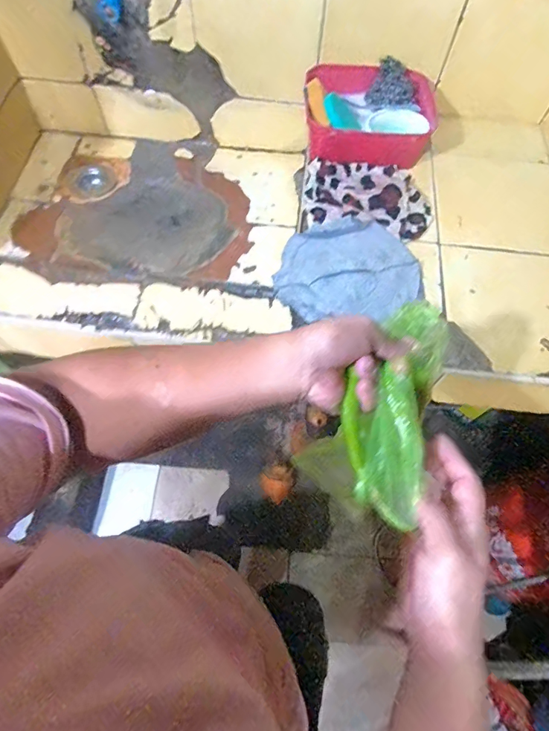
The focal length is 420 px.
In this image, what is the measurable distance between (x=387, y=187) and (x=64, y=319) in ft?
1.632

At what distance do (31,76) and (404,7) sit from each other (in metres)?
0.622

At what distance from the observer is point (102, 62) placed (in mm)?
701

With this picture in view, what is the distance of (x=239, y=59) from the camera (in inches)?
26.88

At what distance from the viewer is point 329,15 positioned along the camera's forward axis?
1.991ft

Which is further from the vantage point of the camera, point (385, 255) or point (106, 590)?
point (385, 255)

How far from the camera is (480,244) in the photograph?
600 millimetres

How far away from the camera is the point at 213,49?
0.669 meters

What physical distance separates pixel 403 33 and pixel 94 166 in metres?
0.589

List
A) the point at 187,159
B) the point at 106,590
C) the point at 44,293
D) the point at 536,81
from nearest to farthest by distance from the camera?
the point at 106,590 < the point at 44,293 < the point at 536,81 < the point at 187,159

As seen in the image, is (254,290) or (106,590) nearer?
(106,590)

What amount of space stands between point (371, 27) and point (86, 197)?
1.823 feet

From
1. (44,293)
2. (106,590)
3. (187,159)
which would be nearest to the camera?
(106,590)

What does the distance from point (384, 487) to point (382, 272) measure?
0.341 metres

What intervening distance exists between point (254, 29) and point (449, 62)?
1.019 feet

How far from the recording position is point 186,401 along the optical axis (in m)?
0.315

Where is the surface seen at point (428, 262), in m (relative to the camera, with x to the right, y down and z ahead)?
(0.216, -0.145, 0.581)

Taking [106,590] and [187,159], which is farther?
[187,159]

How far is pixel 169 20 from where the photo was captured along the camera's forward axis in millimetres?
635

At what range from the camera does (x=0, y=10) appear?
0.616 metres

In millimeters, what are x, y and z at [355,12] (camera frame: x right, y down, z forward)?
(119, -523, 601)

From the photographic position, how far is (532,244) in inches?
23.78

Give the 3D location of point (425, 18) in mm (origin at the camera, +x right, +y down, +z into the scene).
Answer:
(223, -513, 598)
